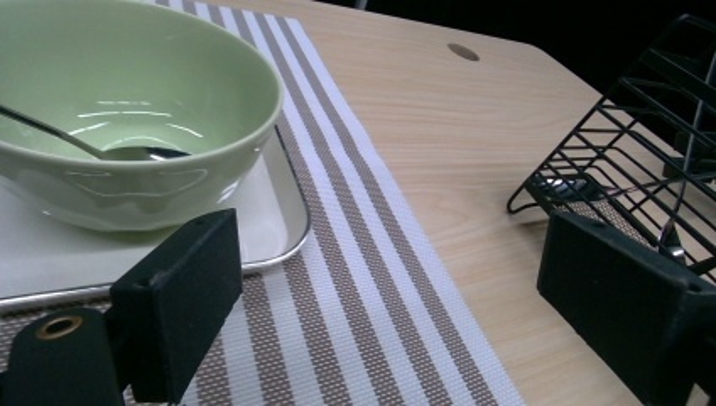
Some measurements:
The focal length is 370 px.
Input: Camera-to-spot at pixel 365,335 range? Reply in plain English.
Output: Depth: 6.8 inches.
Input: Is it the case that the spot at pixel 473,210 is closer to the camera than the spot at pixel 26,219? Return a boolean.
Output: False
Input: Distance between the spot at pixel 365,335 and the spot at pixel 24,379 please
Reply in plain English.
Output: The distance is about 5.5 inches.
Input: in the picture how much farther away the spot at pixel 375,198 is than the spot at pixel 29,66
Reply in plain English.
Output: The spot at pixel 375,198 is 3.2 inches farther back.
Input: So how far away from us is the spot at pixel 348,332 in this picture? Reply in plain English.
Output: I'd say 6.7 inches.
Input: I want to know how far the spot at pixel 24,379 is from the camera. Reply in plain English.
Output: The depth is 1.9 inches.
